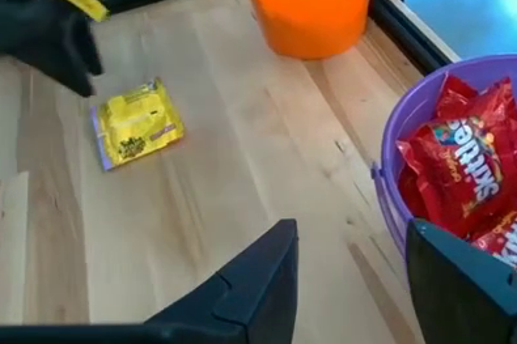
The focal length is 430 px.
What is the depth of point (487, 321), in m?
0.066
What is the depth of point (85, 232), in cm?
32.4
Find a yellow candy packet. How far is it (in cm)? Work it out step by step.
Location: (136, 122)
Opposite edges: (97, 140), (173, 107)
Size in pixels = √((173 − 97)² + (140 − 107)²) = 83 px
Actual size ≈ 7.2 cm
Distance from the camera = focal length × actual size ÷ size in pixels = 430 × 7.2 ÷ 83 = 37.3 cm
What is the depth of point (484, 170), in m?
0.232
